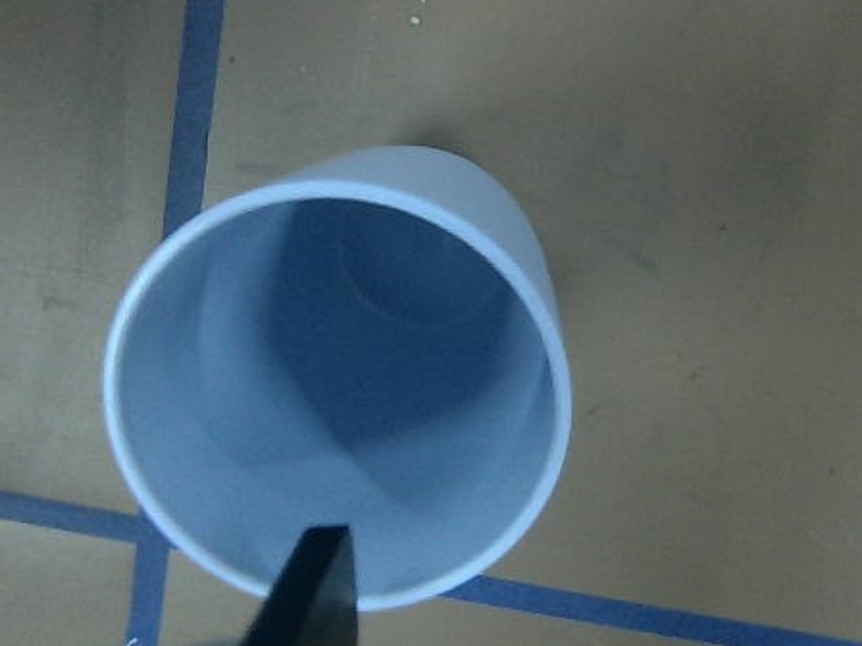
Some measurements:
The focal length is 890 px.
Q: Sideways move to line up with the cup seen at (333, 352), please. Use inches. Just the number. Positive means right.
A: -2.8
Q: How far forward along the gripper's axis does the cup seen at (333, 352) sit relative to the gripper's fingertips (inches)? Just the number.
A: 2.9
